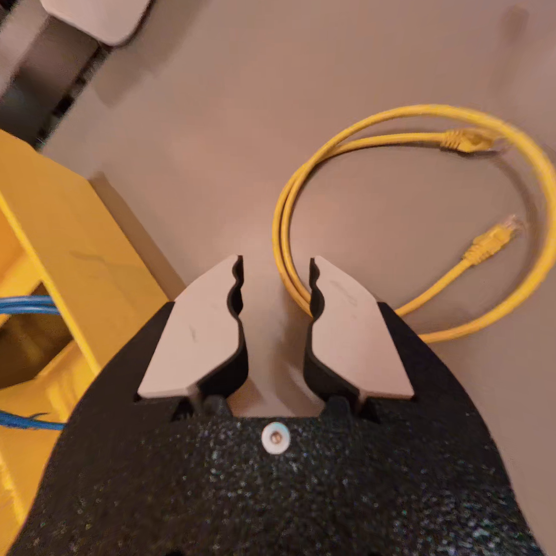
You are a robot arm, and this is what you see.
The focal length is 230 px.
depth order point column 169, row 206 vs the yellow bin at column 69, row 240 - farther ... point column 169, row 206
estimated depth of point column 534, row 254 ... 15.6 centimetres
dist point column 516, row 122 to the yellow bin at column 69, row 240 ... 32.1 centimetres
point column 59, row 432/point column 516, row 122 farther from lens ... point column 59, row 432
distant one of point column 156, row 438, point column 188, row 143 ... point column 188, row 143
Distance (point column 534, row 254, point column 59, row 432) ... 44.4 centimetres
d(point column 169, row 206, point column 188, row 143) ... 6.4 centimetres
